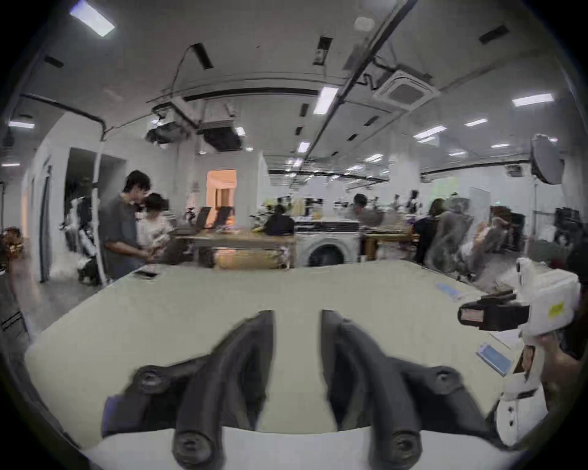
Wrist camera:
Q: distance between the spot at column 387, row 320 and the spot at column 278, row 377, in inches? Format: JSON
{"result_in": 16.3}
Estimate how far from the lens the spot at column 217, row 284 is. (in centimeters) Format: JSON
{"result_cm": 79.9}
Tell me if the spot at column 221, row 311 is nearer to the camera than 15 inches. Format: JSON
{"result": false}
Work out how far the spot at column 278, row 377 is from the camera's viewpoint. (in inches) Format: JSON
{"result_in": 12.2}
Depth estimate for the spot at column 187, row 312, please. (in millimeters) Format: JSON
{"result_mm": 527}
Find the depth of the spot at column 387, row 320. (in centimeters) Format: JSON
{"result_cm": 50.9}
